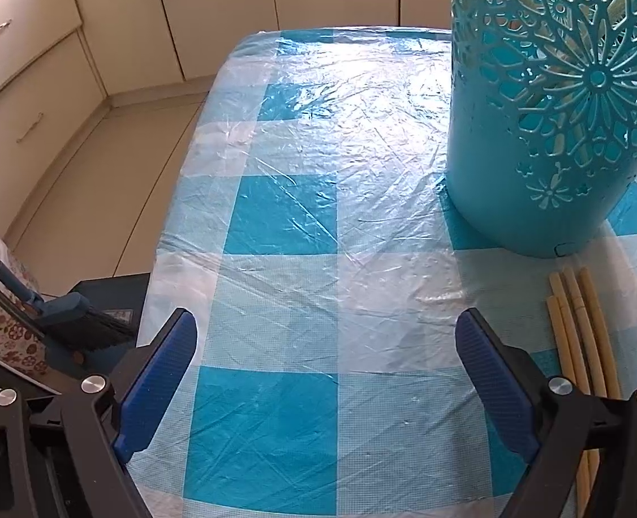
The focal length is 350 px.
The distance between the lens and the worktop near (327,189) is 19cm.
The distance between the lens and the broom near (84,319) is 39cm.
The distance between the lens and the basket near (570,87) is 8cm.
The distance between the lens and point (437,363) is 13cm.
